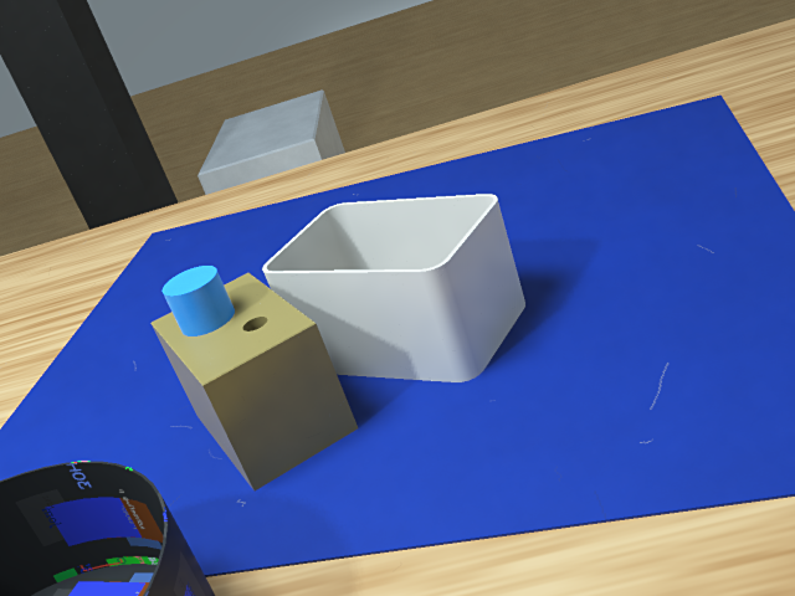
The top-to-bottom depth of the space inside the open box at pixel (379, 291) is 5.9 centimetres.
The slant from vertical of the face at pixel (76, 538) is 1°.
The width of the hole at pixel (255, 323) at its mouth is 1.2 centimetres.
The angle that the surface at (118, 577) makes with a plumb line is 90°.
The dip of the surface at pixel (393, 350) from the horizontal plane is 90°.
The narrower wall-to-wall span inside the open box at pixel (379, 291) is 7.0 centimetres.
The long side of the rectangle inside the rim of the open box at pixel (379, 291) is 10.3 centimetres.
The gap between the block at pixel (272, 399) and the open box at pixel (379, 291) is 0.4 centimetres.
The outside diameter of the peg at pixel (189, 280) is 2.6 centimetres.
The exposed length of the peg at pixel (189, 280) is 2.2 centimetres.
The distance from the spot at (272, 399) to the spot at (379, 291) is 7.1 centimetres.
